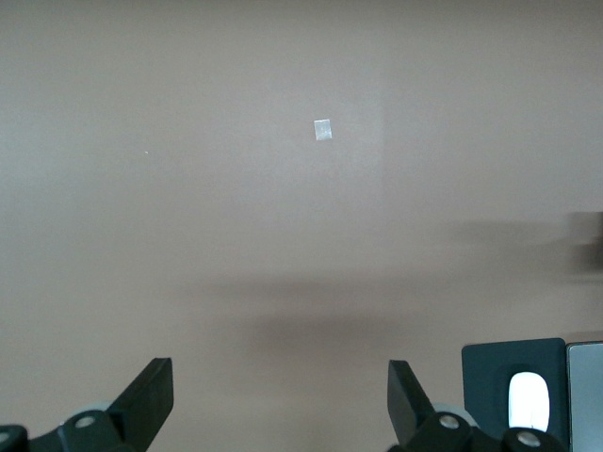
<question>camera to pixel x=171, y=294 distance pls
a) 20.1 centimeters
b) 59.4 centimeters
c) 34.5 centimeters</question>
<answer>b</answer>
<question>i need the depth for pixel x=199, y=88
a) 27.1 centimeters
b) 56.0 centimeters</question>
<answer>b</answer>
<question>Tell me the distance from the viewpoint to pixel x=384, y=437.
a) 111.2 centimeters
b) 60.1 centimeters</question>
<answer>b</answer>
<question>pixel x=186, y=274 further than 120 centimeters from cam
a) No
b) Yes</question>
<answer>a</answer>
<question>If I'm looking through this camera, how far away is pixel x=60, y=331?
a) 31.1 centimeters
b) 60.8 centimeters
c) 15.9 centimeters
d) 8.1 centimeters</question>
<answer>b</answer>
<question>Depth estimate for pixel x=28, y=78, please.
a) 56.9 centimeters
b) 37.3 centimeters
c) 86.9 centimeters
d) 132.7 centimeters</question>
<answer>a</answer>
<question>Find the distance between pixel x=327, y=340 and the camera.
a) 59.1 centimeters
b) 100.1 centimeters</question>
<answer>a</answer>
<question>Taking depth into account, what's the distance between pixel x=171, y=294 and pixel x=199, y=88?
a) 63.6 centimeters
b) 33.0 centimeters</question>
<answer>b</answer>
